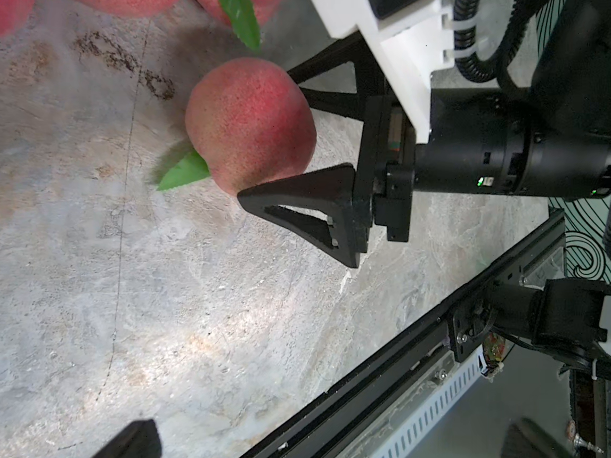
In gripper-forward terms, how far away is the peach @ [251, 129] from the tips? ~149 mm
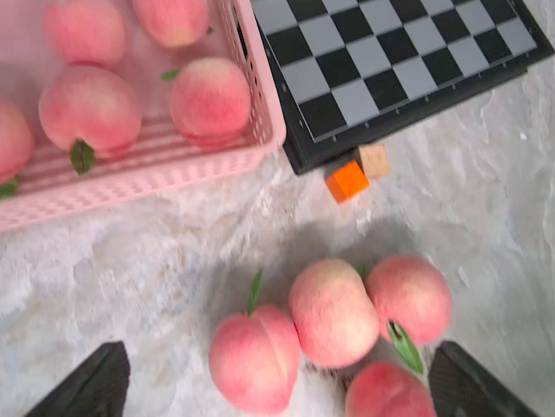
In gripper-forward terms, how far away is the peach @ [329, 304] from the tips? ~131 mm
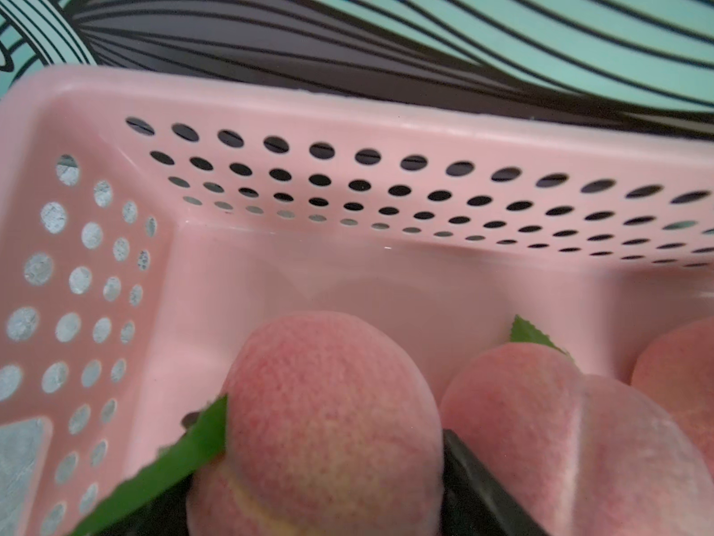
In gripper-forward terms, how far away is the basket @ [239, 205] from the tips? ~72 mm
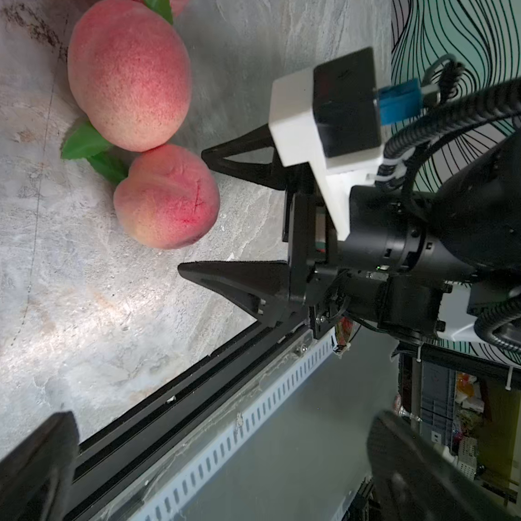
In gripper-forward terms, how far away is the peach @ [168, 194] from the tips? ~135 mm
